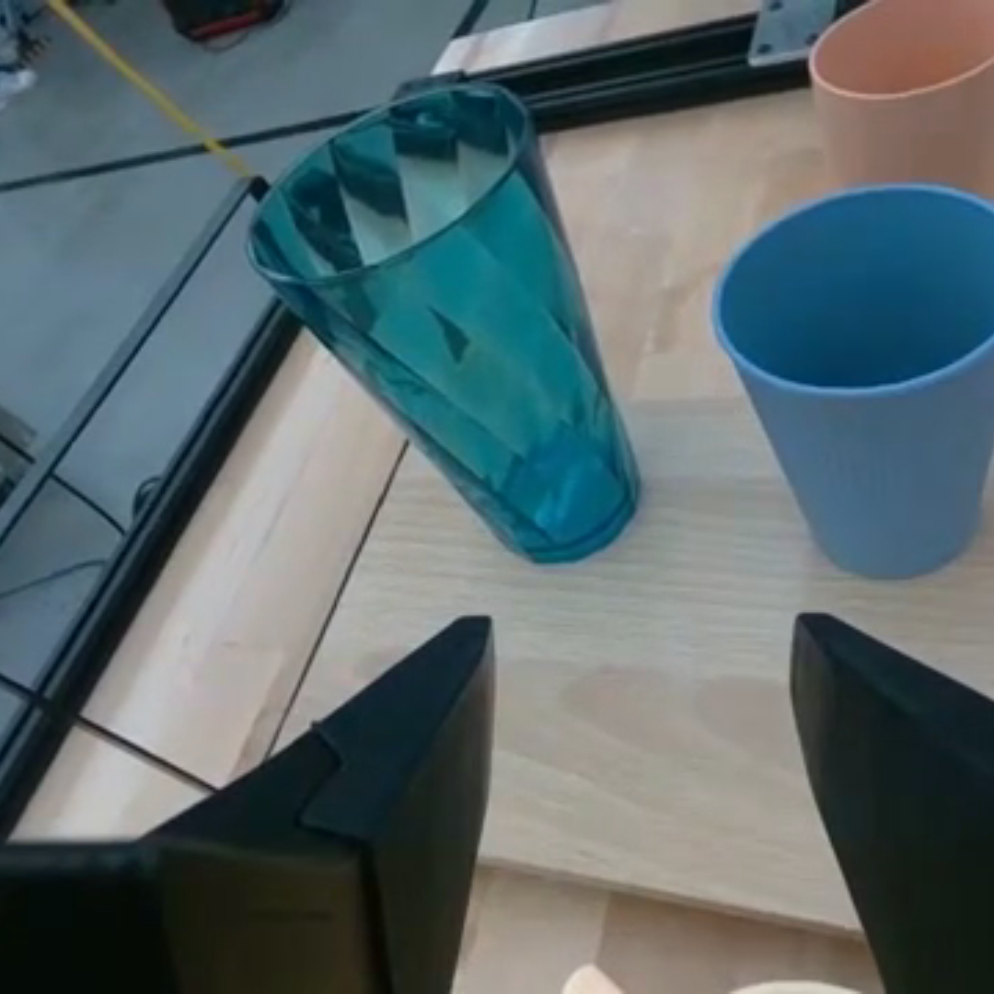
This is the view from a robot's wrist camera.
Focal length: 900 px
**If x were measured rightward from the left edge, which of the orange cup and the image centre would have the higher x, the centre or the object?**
The object

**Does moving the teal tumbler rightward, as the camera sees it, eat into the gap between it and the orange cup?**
Yes

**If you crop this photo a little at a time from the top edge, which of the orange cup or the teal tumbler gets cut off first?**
The orange cup

